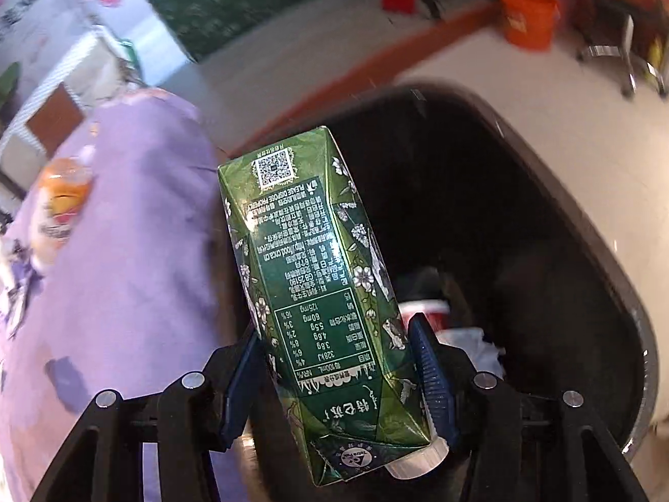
| the open black trash bin at (544, 229)/the green drink carton at (320, 297) closer to camera | green drink carton |
| width (the green drink carton at (320, 297)) (cm) | 4.6 |
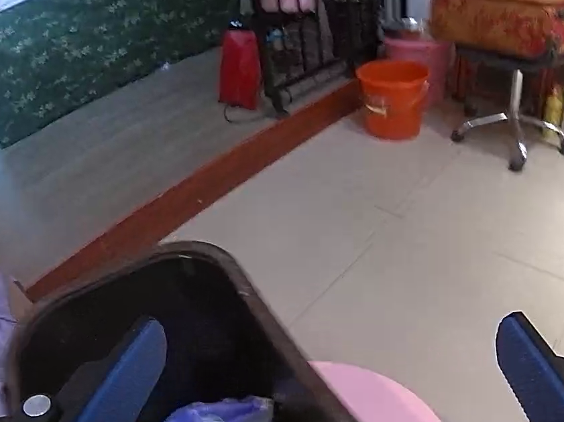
| the pink bucket at (418, 57)/the patterned suitcase at (505, 19) closer to camera | patterned suitcase |
| width (the orange bucket at (391, 100)) (cm) | 26.2 |
